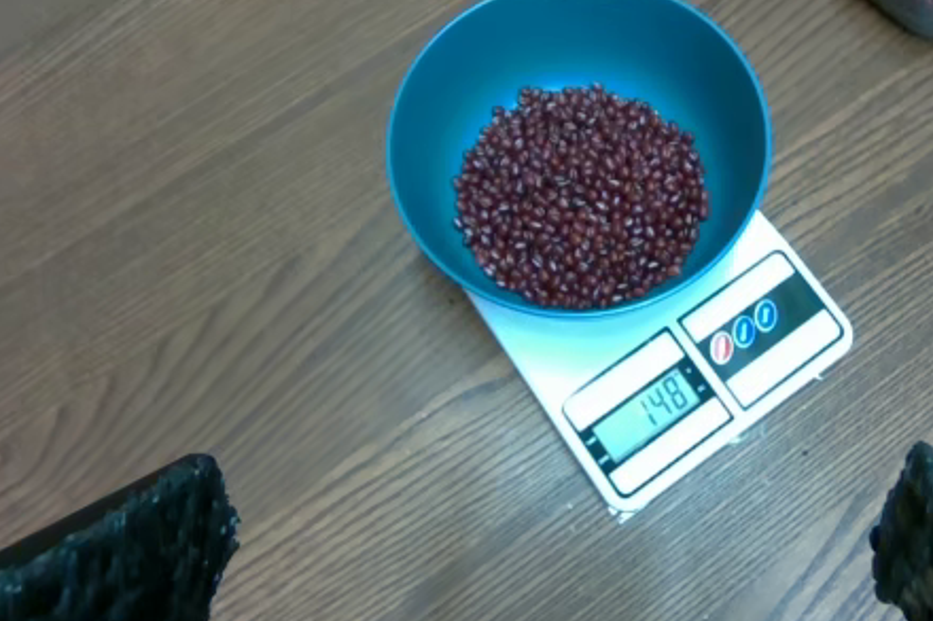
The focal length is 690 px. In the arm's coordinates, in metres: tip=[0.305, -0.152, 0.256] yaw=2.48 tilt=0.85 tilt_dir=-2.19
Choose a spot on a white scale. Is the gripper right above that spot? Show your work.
White scale: pixel (656, 378)
Spot straight below the gripper: (589, 525)
Gap right in the image ≈ 0.034 m
Gap up in the image ≈ 0.069 m
Image right, in the arm's axes = (cos(yaw), sin(yaw)) = (cos(2.48), sin(2.48)) = (-0.789, 0.614)
Image up, in the arm's axes = (-sin(yaw), cos(yaw)) = (-0.614, -0.789)
Move = gap right · image right + gap up · image up = 0.034 · (-0.789, 0.614) + 0.069 · (-0.614, -0.789) = (-0.069, -0.034) m
Goal = tip + move = (0.305, -0.152) + (-0.069, -0.034) = (0.236, -0.186) m
Length of the move = √((-0.069)² + (-0.034)²) = 0.077 m
Lined up (within 0.02 m)? 0.077 ≥ 0.02, so no
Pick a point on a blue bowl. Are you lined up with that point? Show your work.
Blue bowl: pixel (571, 30)
Spot straight below the gripper: (589, 525)
Gap right in the image ≈ -0.007 m
Gap up in the image ≈ 0.234 m
Image right, in the arm's axes = (cos(yaw), sin(yaw)) = (cos(2.48), sin(2.48)) = (-0.789, 0.614)
Image up, in the arm's axes = (-sin(yaw), cos(yaw)) = (-0.614, -0.789)
Move = gap right · image right + gap up · image up = -0.007 · (-0.789, 0.614) + 0.234 · (-0.614, -0.789) = (-0.138, -0.189) m
Goal = tip + move = (0.305, -0.152) + (-0.138, -0.189) = (0.167, -0.341) m
Length of the move = √((-0.138)² + (-0.189)²) = 0.234 m
Lined up (within 0.02 m)? 0.234 ≥ 0.02, so no
